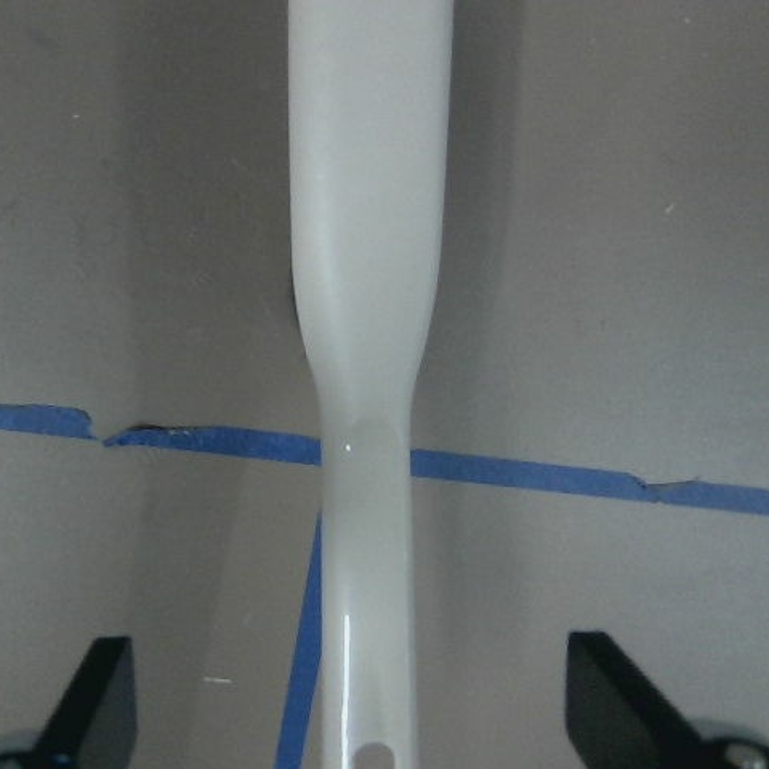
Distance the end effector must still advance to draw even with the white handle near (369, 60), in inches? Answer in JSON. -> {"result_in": 1.1}
